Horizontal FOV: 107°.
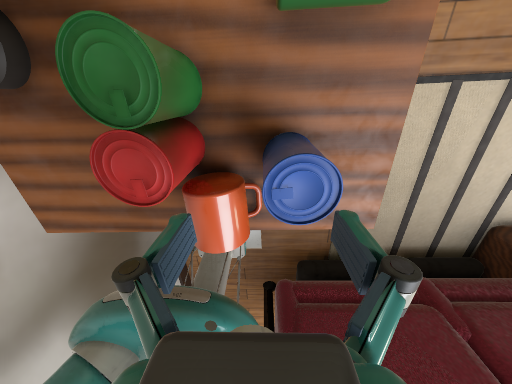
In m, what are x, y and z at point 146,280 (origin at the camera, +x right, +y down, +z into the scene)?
(-0.048, 0.039, 0.083)

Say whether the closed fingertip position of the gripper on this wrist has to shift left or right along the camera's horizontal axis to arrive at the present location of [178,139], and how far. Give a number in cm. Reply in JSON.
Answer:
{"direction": "left", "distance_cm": 10.1}

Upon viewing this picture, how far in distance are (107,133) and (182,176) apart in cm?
8.4

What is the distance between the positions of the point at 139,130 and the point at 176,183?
0.218ft

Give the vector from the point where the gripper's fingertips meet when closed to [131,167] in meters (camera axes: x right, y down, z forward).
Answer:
(-0.139, -0.050, 0.072)

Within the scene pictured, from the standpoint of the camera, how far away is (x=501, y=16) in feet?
2.667

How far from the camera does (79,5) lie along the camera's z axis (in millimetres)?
244

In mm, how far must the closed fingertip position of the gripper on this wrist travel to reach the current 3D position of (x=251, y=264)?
1496

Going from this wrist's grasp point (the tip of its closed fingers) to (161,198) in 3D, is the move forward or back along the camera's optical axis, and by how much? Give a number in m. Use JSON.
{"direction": "forward", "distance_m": 0.088}

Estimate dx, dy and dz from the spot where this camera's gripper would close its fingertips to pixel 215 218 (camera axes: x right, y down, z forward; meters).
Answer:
(-0.061, 0.014, 0.134)

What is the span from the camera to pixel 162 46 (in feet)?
0.633

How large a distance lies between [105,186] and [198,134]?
0.471 feet

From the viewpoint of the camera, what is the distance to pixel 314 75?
0.884 feet

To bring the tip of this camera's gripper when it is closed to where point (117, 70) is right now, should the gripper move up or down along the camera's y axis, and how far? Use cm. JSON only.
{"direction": "up", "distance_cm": 12.9}

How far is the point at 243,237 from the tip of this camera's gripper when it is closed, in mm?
182

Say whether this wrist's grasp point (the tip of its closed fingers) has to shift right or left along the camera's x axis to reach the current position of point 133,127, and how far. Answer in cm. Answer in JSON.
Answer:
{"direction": "left", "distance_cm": 12.2}

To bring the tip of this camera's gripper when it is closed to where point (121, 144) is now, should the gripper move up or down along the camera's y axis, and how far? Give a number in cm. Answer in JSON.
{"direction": "up", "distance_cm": 7.2}

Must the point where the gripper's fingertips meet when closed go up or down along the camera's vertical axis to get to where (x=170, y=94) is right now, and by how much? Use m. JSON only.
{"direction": "up", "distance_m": 0.121}

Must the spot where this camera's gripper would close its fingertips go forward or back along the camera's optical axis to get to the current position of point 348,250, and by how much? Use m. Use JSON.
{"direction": "back", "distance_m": 0.028}

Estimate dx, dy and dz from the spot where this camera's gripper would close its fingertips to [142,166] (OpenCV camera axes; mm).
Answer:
(-127, -51, 71)
